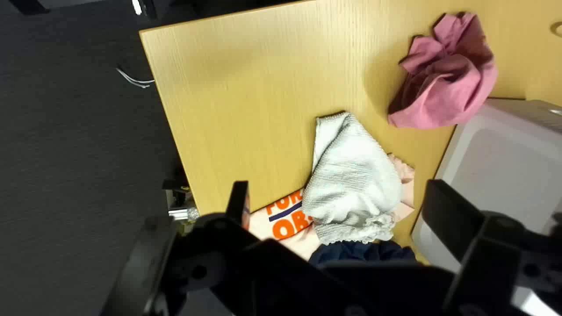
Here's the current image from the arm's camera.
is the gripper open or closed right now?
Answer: open
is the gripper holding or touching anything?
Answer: it doesn't look like it's gripping anything, though it's right by the pile of cloth
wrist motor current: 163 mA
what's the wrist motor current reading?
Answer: the wrist motor current is 163 mA.
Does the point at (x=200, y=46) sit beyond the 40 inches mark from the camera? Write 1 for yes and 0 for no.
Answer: 0
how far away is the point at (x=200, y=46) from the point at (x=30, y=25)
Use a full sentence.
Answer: The distance separating the point at (x=30, y=25) and the point at (x=200, y=46) is roughly 35.7 inches.
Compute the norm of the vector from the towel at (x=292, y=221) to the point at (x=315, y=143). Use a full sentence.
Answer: The straight-line distance between the towel at (x=292, y=221) and the point at (x=315, y=143) is 7.0 inches.
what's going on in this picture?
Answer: a robot gripper is over a light wooden table with some crumpled bits of fabric on it, next to a pale plastic bin and a dark floor.
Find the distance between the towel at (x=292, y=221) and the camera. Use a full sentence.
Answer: The z-distance from the camera to the towel at (x=292, y=221) is 26.2 inches.
